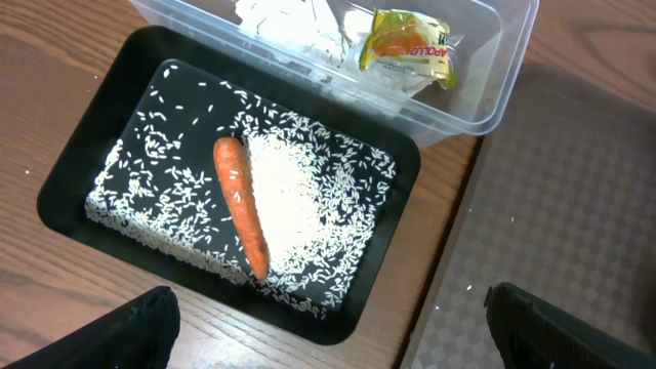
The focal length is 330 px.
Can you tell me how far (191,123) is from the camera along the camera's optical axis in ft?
1.026

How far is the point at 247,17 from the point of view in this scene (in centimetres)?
29.1

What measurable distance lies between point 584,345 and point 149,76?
14.09 inches

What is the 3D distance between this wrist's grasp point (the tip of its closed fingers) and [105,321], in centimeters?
5.3

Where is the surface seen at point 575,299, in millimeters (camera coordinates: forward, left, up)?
(321, -239, -112)

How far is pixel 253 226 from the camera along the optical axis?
0.947 ft

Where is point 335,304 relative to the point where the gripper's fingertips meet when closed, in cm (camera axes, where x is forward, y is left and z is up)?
(20.7, -0.6, -7.5)

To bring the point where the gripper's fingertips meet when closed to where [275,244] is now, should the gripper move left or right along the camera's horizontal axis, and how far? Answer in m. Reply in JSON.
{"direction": "left", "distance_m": 0.049}

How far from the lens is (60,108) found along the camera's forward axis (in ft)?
1.016

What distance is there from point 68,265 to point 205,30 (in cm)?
23.8

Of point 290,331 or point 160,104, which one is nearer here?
point 290,331

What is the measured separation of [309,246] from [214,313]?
10.3cm

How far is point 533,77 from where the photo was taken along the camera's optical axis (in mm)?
346

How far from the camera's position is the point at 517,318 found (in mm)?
82

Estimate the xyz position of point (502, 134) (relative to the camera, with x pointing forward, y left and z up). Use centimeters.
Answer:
(33.7, -17.5, 5.1)

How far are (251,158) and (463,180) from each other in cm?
20.8

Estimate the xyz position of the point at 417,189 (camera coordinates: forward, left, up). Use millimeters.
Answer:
(325, -85, -4)

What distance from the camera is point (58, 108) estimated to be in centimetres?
30.9

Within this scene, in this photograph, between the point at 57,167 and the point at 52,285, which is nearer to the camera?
the point at 57,167

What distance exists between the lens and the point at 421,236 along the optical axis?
319 millimetres

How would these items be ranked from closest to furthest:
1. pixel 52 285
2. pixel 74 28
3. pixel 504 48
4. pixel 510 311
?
pixel 510 311
pixel 504 48
pixel 52 285
pixel 74 28

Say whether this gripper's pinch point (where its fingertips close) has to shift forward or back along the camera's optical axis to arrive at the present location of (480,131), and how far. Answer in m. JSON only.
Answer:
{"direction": "forward", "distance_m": 0.139}

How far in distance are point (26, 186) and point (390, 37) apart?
1.165 feet

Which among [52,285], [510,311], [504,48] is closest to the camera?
[510,311]

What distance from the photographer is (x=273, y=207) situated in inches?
12.14

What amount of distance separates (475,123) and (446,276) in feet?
0.505
